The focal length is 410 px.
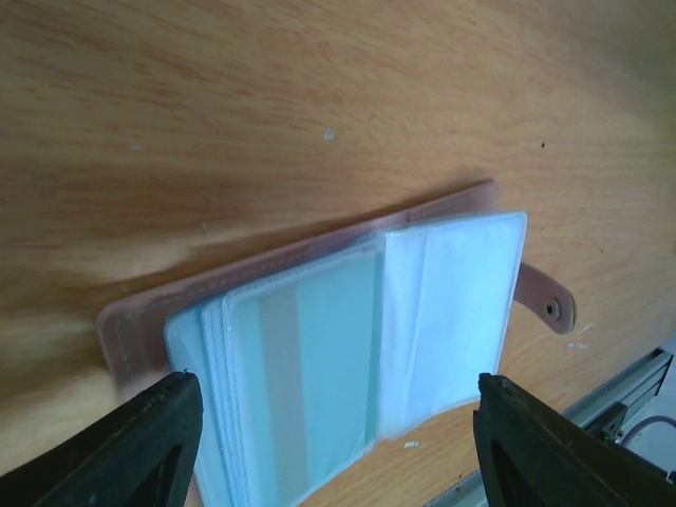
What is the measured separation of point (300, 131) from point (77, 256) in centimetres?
6.3

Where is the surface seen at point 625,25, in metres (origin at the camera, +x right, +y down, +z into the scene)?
(0.148, -0.114, 0.209)

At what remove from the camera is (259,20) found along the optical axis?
0.098 meters

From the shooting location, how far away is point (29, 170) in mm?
80

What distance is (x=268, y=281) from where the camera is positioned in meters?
0.110

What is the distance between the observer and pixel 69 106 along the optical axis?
0.264 ft

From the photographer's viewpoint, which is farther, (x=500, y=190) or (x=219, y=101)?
(x=500, y=190)

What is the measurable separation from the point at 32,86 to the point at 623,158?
30.7 cm

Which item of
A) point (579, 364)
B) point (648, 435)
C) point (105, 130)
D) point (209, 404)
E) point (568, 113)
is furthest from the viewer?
point (648, 435)

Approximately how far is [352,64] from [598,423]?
19.18 inches

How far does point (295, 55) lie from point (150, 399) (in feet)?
0.285

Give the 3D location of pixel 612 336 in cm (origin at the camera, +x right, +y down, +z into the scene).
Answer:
(25.8, 8.0, 38.2)

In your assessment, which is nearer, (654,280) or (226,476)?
(226,476)

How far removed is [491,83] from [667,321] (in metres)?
0.536

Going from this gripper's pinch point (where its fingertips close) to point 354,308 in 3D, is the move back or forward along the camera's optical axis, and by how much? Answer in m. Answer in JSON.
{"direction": "forward", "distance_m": 0.039}

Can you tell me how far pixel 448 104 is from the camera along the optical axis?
14.7 centimetres

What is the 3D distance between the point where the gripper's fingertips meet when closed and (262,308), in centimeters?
3.1

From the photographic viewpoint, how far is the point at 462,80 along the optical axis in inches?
5.81

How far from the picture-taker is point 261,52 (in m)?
0.101

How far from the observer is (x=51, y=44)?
3.00 inches

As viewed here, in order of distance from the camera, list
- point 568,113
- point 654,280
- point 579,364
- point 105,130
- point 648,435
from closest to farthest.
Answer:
point 105,130 < point 568,113 < point 579,364 < point 654,280 < point 648,435

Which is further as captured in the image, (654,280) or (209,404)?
(654,280)

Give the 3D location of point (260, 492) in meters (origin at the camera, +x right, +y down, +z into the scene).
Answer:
(-0.024, 0.079, 0.133)

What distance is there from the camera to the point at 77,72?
80 millimetres

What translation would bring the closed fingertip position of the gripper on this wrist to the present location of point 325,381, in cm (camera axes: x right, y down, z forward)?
(-0.4, 0.9, 4.1)

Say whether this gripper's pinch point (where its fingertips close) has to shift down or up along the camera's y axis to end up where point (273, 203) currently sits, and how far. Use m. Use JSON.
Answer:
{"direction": "up", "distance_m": 0.047}

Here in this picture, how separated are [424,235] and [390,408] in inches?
2.91
